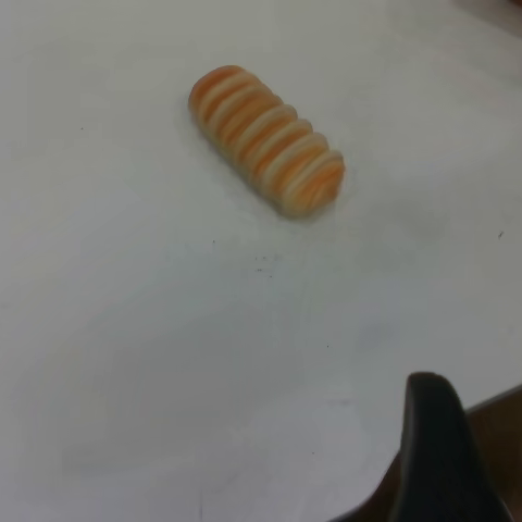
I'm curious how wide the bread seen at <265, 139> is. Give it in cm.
6 cm

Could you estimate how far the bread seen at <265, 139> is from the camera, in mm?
459 mm

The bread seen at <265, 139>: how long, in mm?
130 mm

